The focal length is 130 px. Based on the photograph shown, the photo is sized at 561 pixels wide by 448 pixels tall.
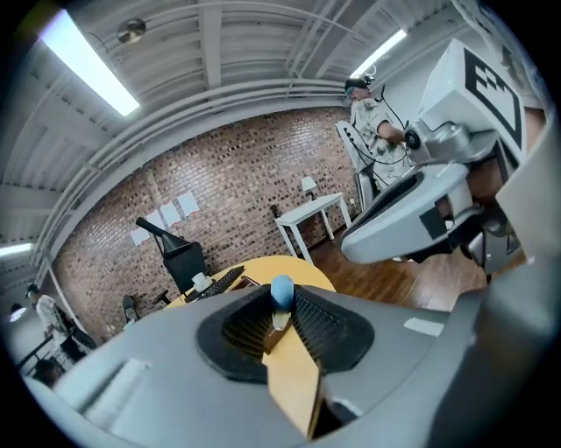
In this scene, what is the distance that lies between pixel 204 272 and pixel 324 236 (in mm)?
1865

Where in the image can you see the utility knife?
[280, 293]

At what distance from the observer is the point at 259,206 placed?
1.865m

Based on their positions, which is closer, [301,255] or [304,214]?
[304,214]

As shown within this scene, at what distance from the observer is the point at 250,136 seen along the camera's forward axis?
1.783 metres

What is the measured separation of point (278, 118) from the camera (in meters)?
1.906

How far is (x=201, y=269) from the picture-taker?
1.312m

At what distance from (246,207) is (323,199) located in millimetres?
1081

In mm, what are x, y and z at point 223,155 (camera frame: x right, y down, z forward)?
(-804, -954, 1685)

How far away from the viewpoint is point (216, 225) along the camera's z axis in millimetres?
1703

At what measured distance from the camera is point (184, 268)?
125.3cm

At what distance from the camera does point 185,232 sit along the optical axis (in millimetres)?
1573

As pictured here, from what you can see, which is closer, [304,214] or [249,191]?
[304,214]

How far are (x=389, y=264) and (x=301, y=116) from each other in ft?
8.715

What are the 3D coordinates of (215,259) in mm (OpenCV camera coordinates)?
(-914, 526, 1708)

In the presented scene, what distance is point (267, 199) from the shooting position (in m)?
1.900

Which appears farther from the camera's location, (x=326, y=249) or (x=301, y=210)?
(x=326, y=249)

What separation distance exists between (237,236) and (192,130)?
1727 millimetres
